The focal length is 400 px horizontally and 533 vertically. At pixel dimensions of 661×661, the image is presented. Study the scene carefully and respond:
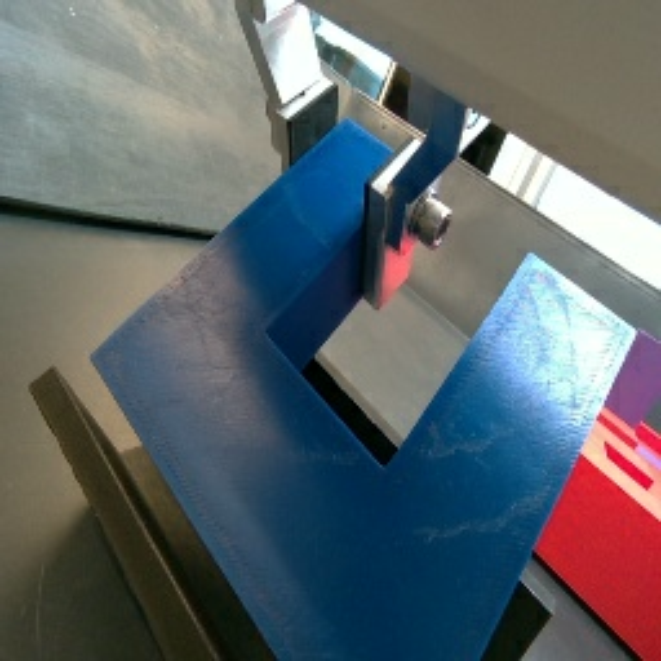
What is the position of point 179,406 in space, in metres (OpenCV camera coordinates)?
(-0.035, 0.014, 0.097)

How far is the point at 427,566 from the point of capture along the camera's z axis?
0.080 meters

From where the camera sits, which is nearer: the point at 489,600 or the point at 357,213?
the point at 489,600

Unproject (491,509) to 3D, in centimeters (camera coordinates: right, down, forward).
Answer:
(3.6, 2.9, 8.5)

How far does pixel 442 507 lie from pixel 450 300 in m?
0.477

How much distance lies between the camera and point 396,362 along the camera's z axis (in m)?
0.340

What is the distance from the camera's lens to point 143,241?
267 mm

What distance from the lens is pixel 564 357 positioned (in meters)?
0.101

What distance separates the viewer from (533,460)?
0.293ft

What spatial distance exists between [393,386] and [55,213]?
23.4 cm

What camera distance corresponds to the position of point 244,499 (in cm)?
8.7

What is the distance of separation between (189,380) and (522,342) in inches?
3.34

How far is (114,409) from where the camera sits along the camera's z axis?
6.10 inches

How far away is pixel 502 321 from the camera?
0.348 feet

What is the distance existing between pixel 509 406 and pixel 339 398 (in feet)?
0.203

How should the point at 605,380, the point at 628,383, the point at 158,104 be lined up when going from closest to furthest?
the point at 605,380
the point at 158,104
the point at 628,383

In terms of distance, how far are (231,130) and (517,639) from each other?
1.142 ft

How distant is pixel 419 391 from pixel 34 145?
0.923 ft

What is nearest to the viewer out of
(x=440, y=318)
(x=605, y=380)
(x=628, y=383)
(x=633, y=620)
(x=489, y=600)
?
(x=489, y=600)

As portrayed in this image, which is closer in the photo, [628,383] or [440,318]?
[628,383]

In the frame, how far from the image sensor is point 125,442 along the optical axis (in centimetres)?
14.6

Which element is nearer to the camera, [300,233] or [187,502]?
[187,502]

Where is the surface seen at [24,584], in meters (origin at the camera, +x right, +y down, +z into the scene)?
(-0.075, 0.048, 0.100)
